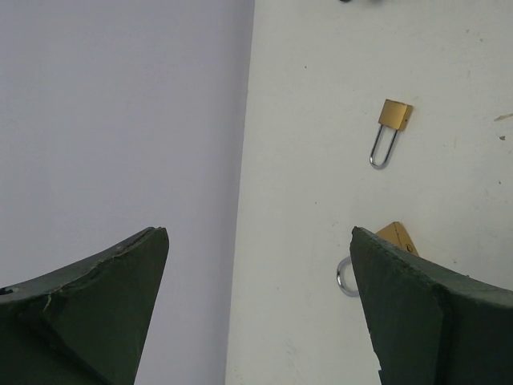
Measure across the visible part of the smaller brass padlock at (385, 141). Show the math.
Actual size ≈ 7.3 cm
Opposite edges: (376, 167), (399, 102)
Size in the image = √((399 - 376)² + (167 - 102)²) = 69 px
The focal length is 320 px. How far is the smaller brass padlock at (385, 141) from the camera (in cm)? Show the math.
Distance from the camera = focal length × actual size / size in the image = 320 × 7.3 / 69 = 33.9 cm
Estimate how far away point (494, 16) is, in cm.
25.4
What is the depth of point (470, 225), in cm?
26.7
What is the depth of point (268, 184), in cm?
55.9
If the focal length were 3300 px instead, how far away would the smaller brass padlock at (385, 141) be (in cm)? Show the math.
Distance from the camera = focal length × actual size / size in the image = 3300 × 7.3 / 69 = 349.1 cm
